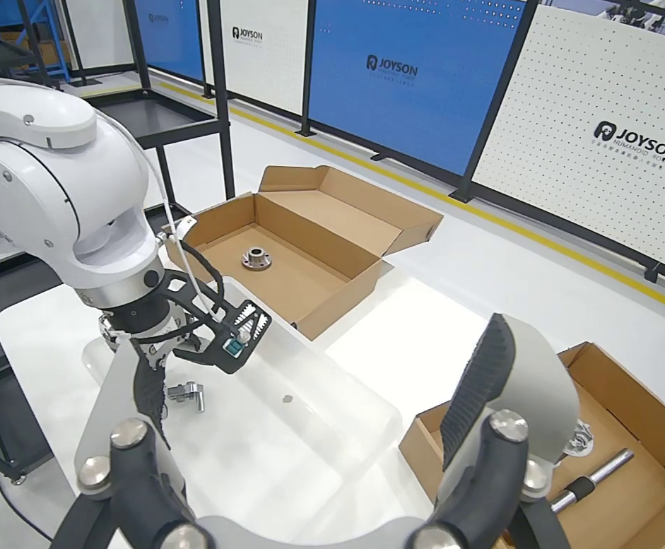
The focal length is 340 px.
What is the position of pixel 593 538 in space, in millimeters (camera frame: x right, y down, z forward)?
(270, 272, 316)

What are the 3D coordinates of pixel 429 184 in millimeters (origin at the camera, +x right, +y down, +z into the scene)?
(597, -555, 2160)

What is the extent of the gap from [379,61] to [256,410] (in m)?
2.183

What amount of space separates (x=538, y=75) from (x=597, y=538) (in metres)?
1.870

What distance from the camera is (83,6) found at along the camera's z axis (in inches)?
111.92

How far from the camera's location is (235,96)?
2909 mm

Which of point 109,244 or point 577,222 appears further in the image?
point 577,222

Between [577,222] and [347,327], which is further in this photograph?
[577,222]

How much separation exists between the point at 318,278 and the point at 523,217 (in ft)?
5.981

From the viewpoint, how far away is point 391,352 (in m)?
0.474

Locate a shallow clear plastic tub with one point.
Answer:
(337, 400)

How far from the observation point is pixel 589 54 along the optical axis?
1.441 m

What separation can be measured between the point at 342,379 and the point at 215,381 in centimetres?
16.0

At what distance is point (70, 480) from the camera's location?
310mm

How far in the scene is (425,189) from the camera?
2.117 m

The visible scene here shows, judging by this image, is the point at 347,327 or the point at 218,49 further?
the point at 218,49

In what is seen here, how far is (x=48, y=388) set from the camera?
38.8 centimetres

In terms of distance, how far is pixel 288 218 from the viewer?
0.666m
